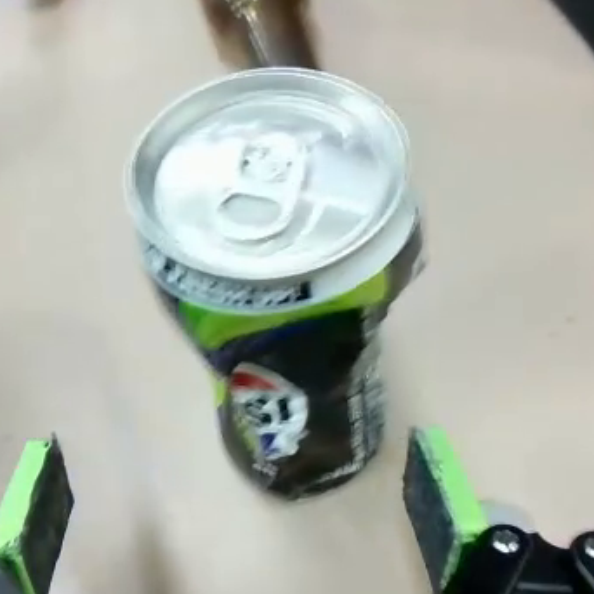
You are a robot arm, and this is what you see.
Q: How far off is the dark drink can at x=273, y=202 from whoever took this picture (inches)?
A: 4.6 in or so.
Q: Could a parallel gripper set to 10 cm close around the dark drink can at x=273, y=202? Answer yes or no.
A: yes
